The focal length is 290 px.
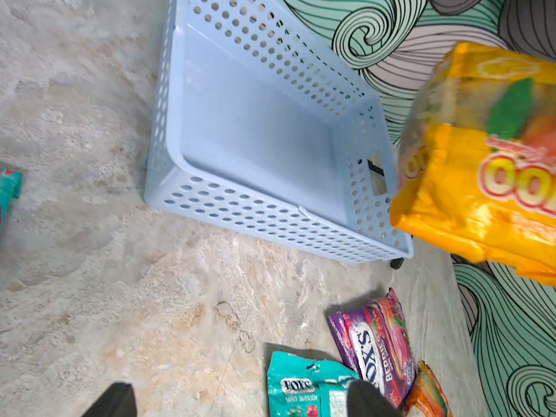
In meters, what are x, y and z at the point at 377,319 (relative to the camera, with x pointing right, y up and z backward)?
(0.130, -0.140, -0.404)

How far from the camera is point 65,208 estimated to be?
0.656ft

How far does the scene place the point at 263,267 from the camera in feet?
1.055

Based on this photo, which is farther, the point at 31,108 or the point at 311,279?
the point at 311,279

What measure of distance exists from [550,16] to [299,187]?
508 millimetres

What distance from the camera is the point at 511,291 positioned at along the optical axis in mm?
734

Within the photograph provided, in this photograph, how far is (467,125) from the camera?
8.69 inches

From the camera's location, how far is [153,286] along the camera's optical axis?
22.8 centimetres

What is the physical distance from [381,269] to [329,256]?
152 mm

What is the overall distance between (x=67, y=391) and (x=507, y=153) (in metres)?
0.316

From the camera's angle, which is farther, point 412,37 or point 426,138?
point 412,37

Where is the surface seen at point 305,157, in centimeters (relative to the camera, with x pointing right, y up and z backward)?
(3.7, 6.9, -44.6)

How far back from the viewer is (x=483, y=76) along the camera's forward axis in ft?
0.757

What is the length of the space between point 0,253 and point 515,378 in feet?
2.988

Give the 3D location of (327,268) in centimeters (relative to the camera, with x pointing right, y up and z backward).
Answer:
(6.4, -7.7, -40.2)

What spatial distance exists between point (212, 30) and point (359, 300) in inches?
15.16

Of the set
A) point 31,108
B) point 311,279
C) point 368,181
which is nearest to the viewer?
point 31,108

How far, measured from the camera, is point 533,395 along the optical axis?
0.655m

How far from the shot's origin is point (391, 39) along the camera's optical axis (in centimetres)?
57.3

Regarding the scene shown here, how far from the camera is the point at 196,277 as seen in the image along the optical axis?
0.258 metres

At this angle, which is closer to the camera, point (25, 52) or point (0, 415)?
point (0, 415)

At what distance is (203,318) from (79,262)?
111mm

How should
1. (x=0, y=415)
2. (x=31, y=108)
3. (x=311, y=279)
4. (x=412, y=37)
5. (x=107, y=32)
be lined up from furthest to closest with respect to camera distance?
(x=412, y=37) → (x=311, y=279) → (x=107, y=32) → (x=31, y=108) → (x=0, y=415)
